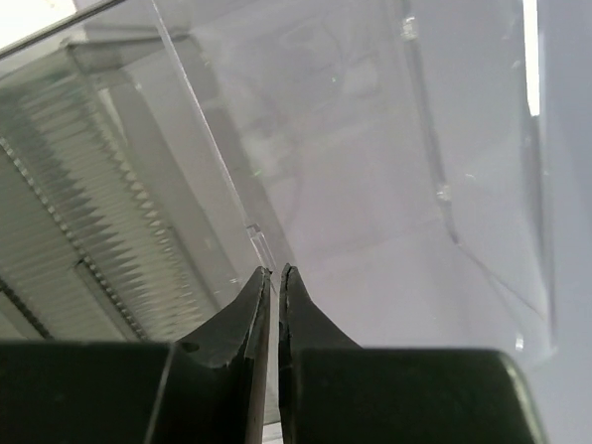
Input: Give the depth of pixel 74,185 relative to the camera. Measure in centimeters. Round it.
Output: Depth: 18 cm.
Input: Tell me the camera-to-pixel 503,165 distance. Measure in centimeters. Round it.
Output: Somewhere near 45 cm.
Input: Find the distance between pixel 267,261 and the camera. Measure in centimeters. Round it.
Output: I'd say 40 cm.
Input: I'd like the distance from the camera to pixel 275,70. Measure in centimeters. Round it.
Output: 38 cm or so.
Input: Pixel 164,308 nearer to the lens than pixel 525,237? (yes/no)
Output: Yes
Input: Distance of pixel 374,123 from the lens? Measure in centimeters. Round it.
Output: Estimated at 40 cm.
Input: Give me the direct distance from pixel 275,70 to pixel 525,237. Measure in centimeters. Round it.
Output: About 34 cm, straight-line.
